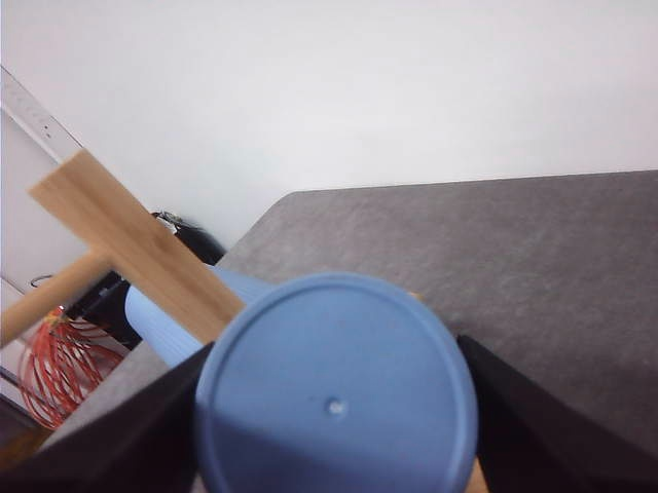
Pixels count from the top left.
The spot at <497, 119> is 92 millimeters above the table.
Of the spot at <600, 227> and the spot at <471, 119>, the spot at <471, 119> is higher.
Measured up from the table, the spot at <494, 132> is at 75 millimeters.
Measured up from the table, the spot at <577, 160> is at 20 millimeters.
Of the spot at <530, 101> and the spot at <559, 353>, the spot at <530, 101> is higher.
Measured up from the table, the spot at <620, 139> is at 40 millimeters.
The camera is 342 millimeters above the table.
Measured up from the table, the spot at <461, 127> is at 93 millimeters.
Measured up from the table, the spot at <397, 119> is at 127 millimeters.
